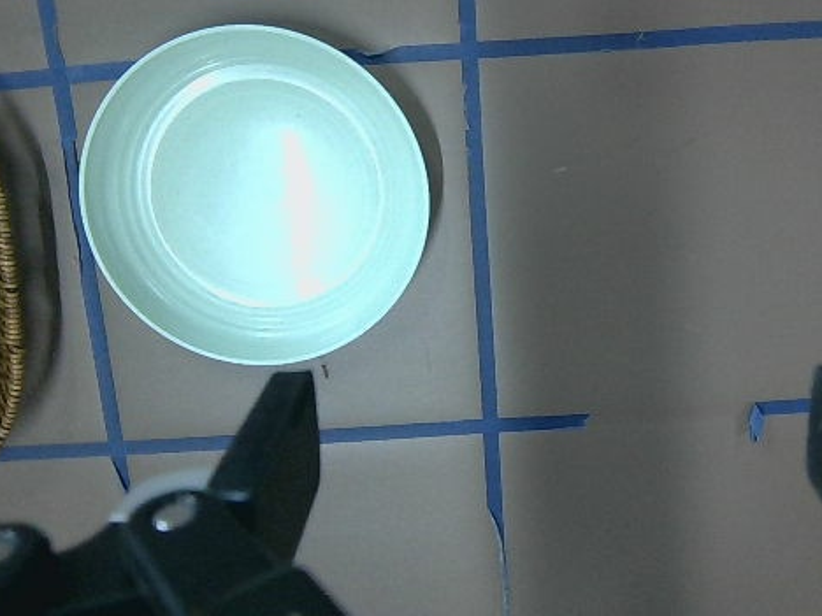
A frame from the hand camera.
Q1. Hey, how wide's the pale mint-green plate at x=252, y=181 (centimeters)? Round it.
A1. about 20 centimeters

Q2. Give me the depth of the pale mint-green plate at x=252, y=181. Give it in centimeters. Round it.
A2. about 48 centimeters

